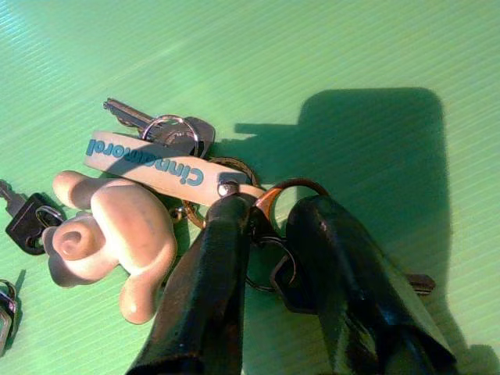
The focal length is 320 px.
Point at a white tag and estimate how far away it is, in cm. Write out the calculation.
Location: (180, 176)
Opposite edges: (156, 191), (171, 149)
Size in pixels = sqrt((171 - 156)^2 + (191 - 149)^2) = 45 px
True size ≈ 1.6 cm
Depth = focal length * true size / size in pixels = 320 * 1.6 / 45 = 11.4 cm
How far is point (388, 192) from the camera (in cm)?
11.0
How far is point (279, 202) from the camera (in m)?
0.112
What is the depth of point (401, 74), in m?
0.119
